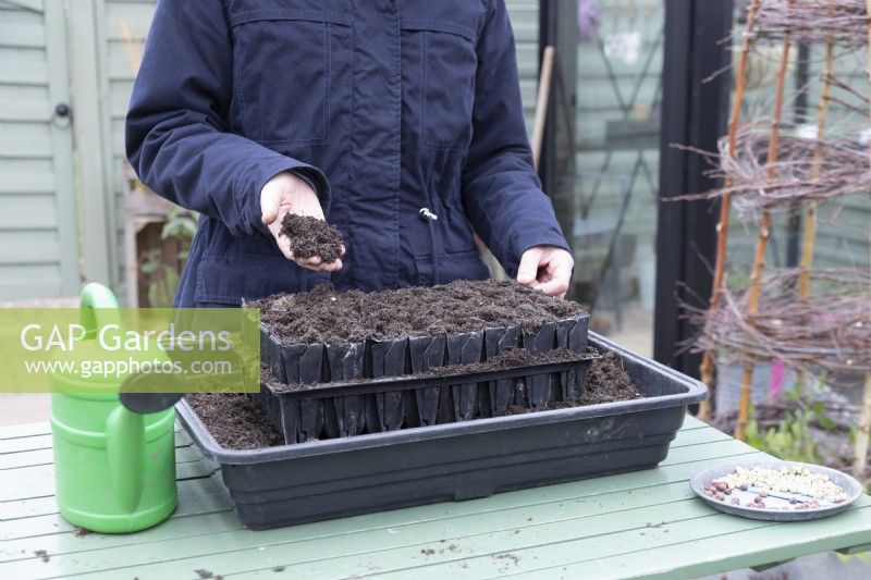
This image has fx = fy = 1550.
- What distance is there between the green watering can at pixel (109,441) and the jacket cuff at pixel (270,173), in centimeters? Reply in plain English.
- Straight-line distance, the green watering can at pixel (109,441) to the jacket cuff at pixel (270,173): 35.7 centimeters.
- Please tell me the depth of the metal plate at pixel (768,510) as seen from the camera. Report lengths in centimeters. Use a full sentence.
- The metal plate at pixel (768,510) sits 163.5 centimeters from the camera.
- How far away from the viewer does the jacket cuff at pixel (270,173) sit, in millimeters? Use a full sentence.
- The range from the camera to the jacket cuff at pixel (270,173) is 1717 millimeters.
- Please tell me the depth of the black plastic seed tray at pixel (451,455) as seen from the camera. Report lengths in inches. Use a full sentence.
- From where the picture was taken, the black plastic seed tray at pixel (451,455) is about 64.6 inches away.
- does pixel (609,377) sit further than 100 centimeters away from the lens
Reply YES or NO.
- YES
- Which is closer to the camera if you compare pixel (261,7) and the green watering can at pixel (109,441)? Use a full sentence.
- Between pixel (261,7) and the green watering can at pixel (109,441), the lens is nearest to the green watering can at pixel (109,441).
